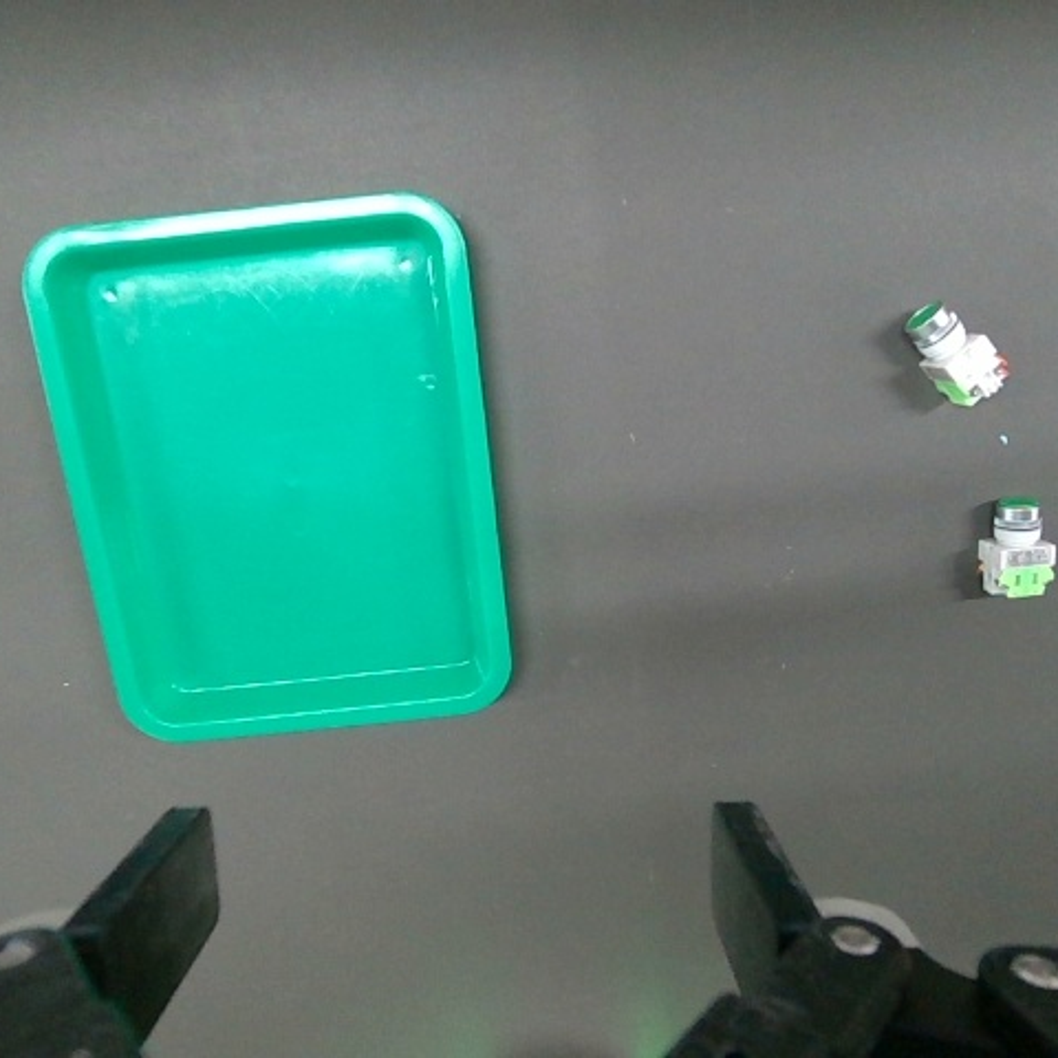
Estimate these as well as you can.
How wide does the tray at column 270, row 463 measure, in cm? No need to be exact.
27 cm
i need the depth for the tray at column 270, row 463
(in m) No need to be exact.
0.56 m
